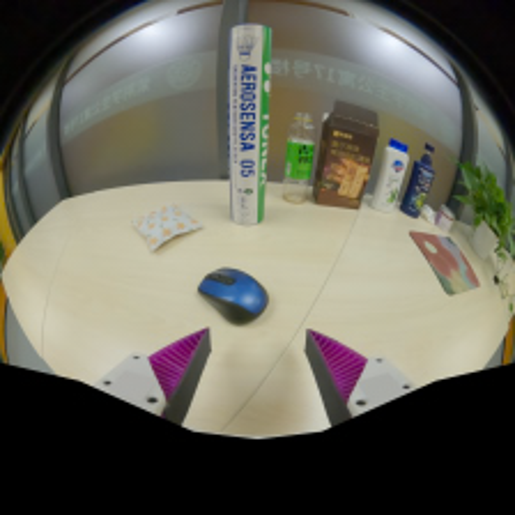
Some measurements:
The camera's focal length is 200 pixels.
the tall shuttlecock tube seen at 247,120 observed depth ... 0.25 metres
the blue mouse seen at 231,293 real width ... 0.05 metres
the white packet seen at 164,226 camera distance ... 0.33 metres
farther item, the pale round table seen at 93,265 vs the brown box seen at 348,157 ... The brown box
